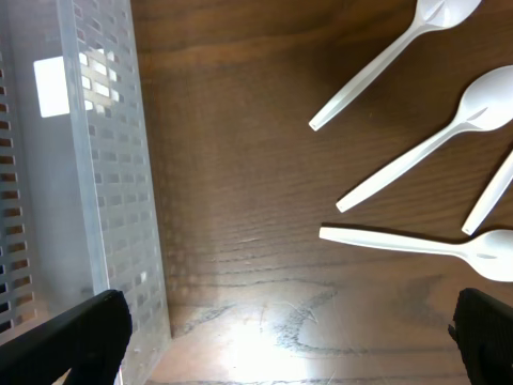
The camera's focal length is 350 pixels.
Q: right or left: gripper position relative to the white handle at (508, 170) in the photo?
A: Left
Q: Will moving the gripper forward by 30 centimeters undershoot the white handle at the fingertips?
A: No
